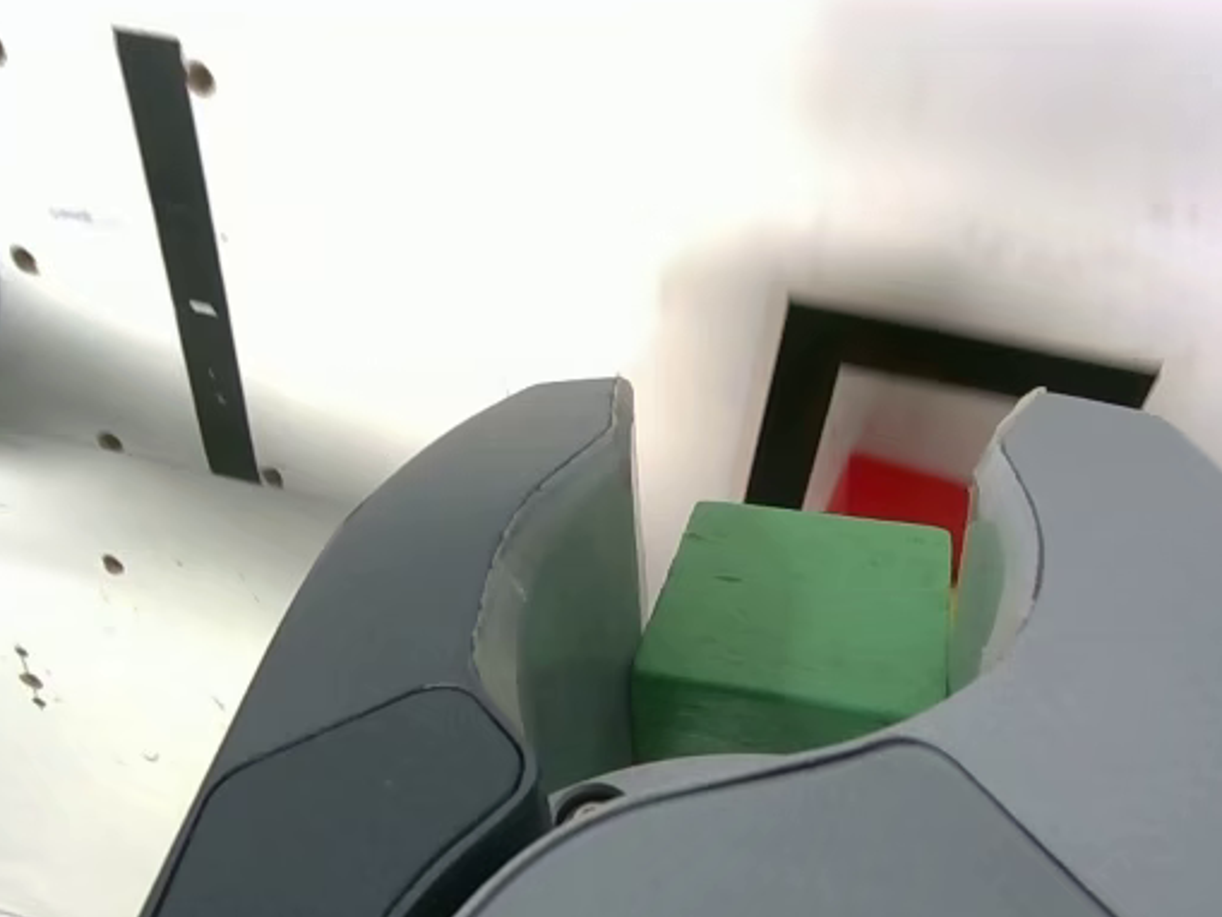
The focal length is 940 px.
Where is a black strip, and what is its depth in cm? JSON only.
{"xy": [147, 58], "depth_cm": 25.2}
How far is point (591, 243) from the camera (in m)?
0.255
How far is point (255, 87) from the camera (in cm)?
25.0
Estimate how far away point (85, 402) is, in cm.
33.2
